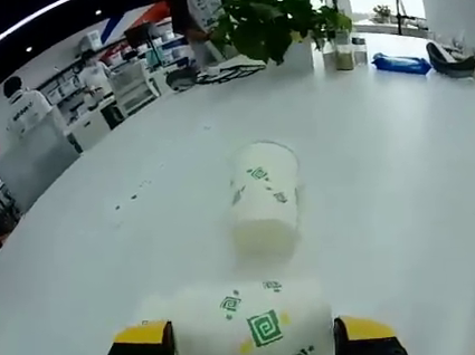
If you slide a sheet of paper down over the printed photo from its top edge, which of the paper cup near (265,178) or the potted plant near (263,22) gets hidden first?
Answer: The potted plant
Consider two claims. First: the potted plant is farther from the lens than the paper cup. Second: the paper cup is farther from the lens than the potted plant. Which one is wrong, the first claim or the second claim?
Answer: The second claim
Which fits the blank to make this false, closer to or farther from: 'the paper cup is ___ the camera than the potted plant'?
Answer: Farther from
Sliding a ruler held flat across the picture from its bottom edge upward, which of the potted plant or the paper cup does the ruler reach first?
Answer: The paper cup
